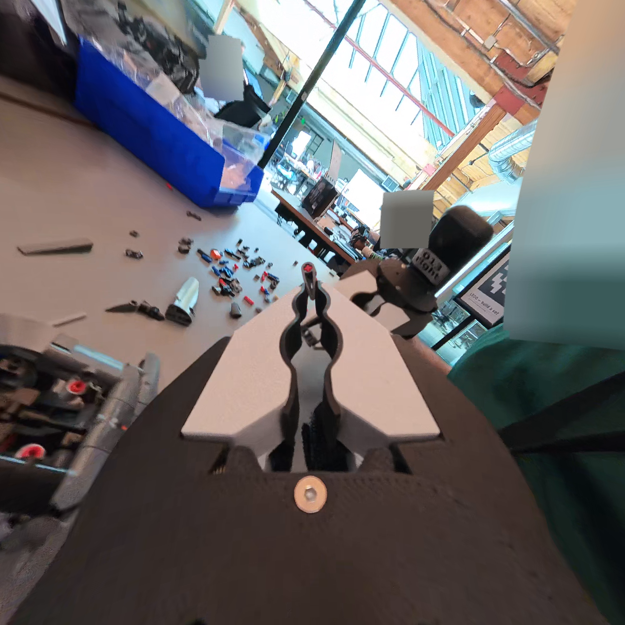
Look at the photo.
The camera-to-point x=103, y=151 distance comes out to 0.4 metres.
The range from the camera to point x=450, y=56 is 3.2 metres.
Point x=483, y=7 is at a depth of 3.0 metres.
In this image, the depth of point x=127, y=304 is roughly 0.2 metres.
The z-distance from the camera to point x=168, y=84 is 0.4 metres.
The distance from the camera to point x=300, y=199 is 2.3 metres.
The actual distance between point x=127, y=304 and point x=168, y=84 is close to 0.4 metres.
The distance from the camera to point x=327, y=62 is 1.3 metres.
